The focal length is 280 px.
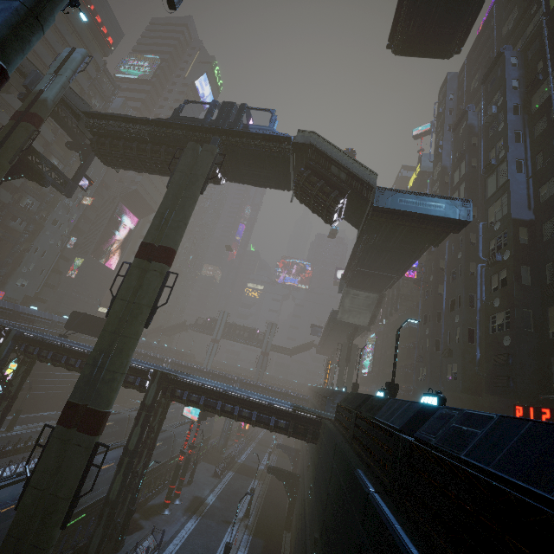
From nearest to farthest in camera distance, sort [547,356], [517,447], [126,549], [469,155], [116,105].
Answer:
[517,447] < [547,356] < [126,549] < [469,155] < [116,105]

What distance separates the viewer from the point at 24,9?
724 cm

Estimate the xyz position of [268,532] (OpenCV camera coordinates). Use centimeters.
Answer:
(-79, 2456, 2659)

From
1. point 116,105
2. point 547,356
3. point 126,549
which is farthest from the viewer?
point 116,105

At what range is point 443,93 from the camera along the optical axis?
4216 cm

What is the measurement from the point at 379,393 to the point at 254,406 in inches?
365

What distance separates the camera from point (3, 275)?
4550 cm

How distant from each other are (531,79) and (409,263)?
1784 centimetres

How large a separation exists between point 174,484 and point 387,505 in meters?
28.0

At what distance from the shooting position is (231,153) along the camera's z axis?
22.2 meters

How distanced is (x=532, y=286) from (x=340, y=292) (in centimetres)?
1981

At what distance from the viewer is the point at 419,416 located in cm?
664

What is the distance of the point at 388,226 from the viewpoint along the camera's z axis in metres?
20.8

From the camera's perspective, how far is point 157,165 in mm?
24078

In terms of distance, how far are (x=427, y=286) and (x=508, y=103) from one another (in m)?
18.1

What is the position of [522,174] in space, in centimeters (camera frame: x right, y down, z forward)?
(1822, -761, 2056)

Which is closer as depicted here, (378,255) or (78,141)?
(378,255)

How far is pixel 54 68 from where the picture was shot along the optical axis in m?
24.0

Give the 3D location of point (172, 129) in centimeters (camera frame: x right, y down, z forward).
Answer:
(-840, -1189, 2231)

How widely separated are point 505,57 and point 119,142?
3522 centimetres

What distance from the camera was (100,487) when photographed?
942 inches

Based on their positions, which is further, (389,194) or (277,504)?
(277,504)
